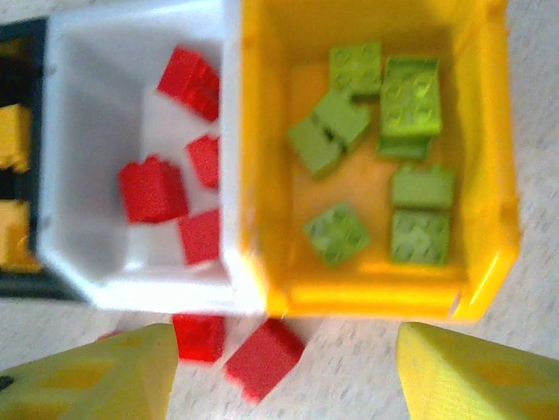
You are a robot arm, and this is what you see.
The yellow bin at (x=376, y=297) within 60mm of the fingers' ends? True or false?
=> false
For alignment with the white bin at (x=140, y=277), would you move the gripper left or right?
=> left
How much more forward travel do the fingers need to be level with the white bin at (x=140, y=277)?
=> 109mm
